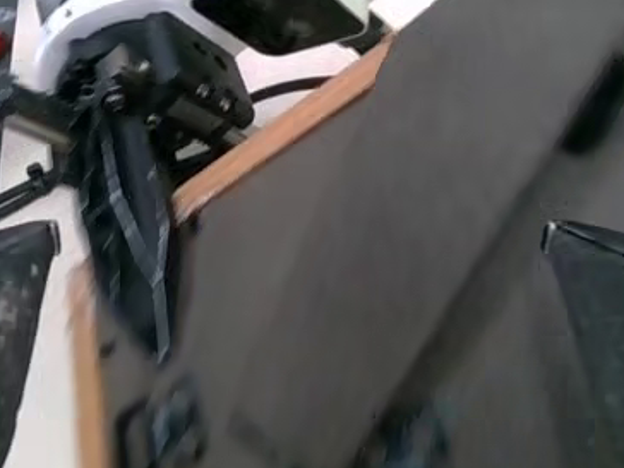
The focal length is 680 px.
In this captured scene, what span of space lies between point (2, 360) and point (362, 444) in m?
0.082

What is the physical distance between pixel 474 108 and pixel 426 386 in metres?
0.059

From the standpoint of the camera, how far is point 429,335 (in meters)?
0.140

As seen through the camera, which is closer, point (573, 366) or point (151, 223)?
point (573, 366)

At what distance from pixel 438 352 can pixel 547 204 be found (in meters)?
0.036

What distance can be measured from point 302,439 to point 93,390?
0.228ft

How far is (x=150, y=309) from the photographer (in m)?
0.180

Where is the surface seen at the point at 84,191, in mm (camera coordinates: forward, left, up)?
(199, 68, 13)

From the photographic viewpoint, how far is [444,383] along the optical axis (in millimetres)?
136

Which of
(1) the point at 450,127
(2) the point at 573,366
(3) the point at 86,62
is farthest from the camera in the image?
(3) the point at 86,62

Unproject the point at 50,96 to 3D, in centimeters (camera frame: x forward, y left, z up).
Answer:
(21.1, 8.5, 4.5)

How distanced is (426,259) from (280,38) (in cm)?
9.6

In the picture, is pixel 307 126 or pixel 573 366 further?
pixel 307 126

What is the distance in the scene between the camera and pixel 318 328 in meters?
0.155

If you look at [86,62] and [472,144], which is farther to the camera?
[86,62]

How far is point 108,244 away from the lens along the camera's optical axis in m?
0.187

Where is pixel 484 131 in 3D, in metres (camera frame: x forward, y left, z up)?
(0.145, -0.036, 0.022)

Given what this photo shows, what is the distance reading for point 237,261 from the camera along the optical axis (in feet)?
0.580

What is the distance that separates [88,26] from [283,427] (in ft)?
0.460

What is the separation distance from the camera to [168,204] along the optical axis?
187 millimetres

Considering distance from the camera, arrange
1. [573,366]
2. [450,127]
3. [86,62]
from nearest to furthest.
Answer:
1. [573,366]
2. [450,127]
3. [86,62]

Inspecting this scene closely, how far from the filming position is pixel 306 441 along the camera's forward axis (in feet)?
0.488

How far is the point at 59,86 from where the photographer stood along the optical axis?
21.8cm
